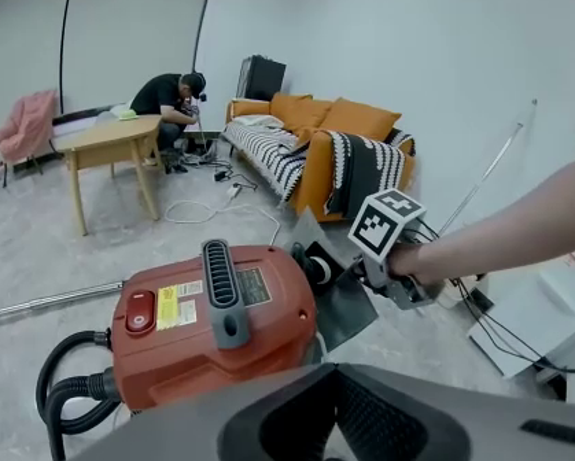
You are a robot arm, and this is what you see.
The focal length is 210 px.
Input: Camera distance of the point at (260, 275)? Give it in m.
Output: 0.3 m
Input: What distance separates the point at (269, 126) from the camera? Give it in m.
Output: 1.7 m
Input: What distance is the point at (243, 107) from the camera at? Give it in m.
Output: 1.8 m
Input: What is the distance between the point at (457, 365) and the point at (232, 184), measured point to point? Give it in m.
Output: 1.7 m
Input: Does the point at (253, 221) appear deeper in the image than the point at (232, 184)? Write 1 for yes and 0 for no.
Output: 0
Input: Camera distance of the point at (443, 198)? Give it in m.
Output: 1.0 m
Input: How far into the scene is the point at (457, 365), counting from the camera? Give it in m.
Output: 0.5 m
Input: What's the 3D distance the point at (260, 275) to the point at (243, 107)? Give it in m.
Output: 2.0 m
